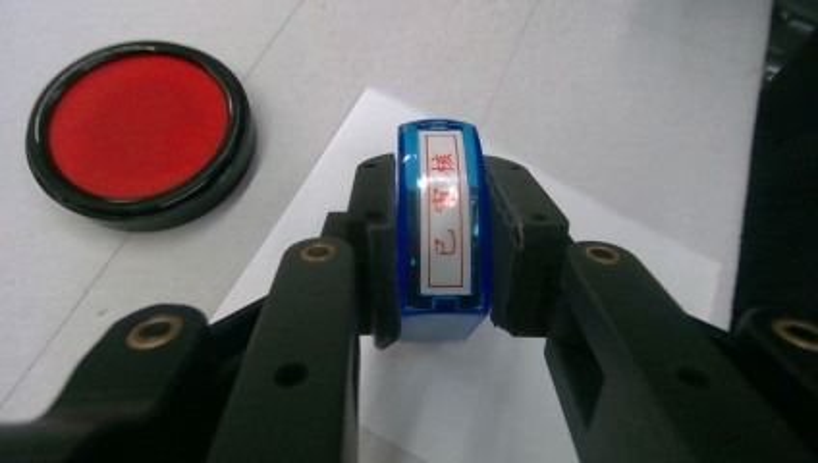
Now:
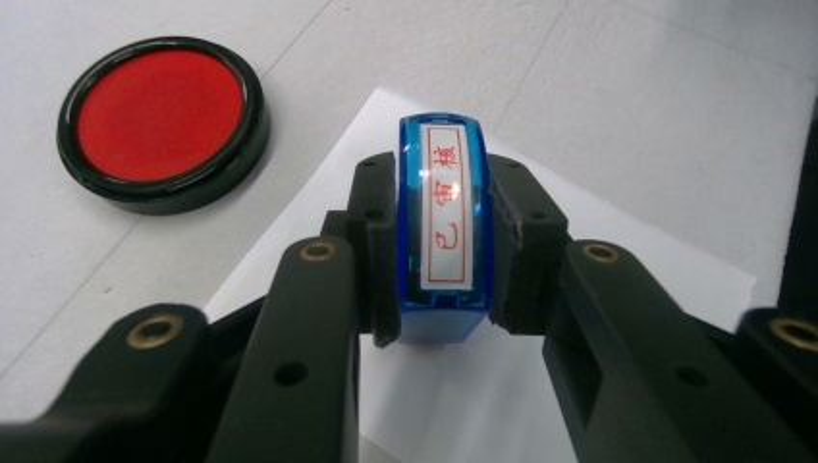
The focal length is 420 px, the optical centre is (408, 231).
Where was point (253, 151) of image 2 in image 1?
[243, 160]
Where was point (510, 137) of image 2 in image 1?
[495, 135]
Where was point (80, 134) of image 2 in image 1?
[53, 150]
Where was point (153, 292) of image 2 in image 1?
hidden
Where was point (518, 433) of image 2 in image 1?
[523, 416]
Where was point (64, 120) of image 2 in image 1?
[33, 137]
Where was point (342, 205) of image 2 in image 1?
[341, 207]
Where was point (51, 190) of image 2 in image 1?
[23, 210]
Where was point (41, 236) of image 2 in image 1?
[19, 261]
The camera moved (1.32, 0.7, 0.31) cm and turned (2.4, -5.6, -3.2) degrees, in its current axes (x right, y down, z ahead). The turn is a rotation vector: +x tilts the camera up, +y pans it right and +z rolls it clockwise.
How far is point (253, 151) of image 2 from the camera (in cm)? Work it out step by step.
Match in image 1: (243, 160)
Lens distortion: small
Corrected for the turn = (243, 160) rotated by (-2.4, 5.6, 3.2) degrees = (293, 172)
Shift in x = 293 − 253 = 40 px
Pixels from centre = 293 − 408 = -115 px
Depth = (focal length × move right − pixels from centre × move ahead) / shift = (420 × 1.32 − (-115) × 0.31) / 40 = (554.4 − (-35.65)) / 40 = 590.05 / 40 = 14.8 cm
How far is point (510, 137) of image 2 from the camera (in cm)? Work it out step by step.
Match in image 1: (495, 135)
Lens distortion: small
Corrected for the turn = (495, 135) rotated by (-2.4, 5.6, 3.2) degrees = (543, 157)
Shift in x = 543 − 510 = 33 px
Pixels from centre = 543 − 408 = 135 px
Depth = (focal length × move right − pixels from centre × move ahead) / shift = (420 × 1.32 − 135 × 0.31) / 33 = (554.4 − 41.85) / 33 = 512.55 / 33 = 15.5 cm
